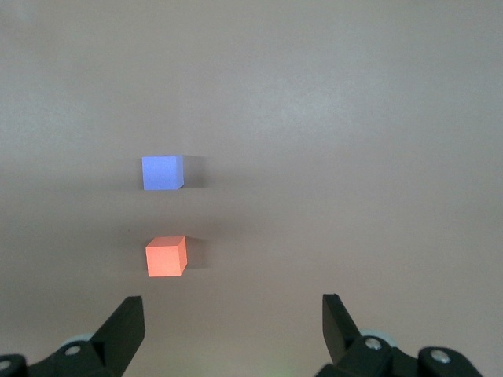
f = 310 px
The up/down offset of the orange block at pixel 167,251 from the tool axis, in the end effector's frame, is 0.102 m down.
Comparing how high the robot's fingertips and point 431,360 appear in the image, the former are higher.
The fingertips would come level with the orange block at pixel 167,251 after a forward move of 0.395 m.
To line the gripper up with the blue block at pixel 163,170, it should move 0.146 m left and 0.049 m up.
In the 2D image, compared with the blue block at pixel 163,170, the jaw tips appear lower.
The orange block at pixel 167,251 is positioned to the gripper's left.
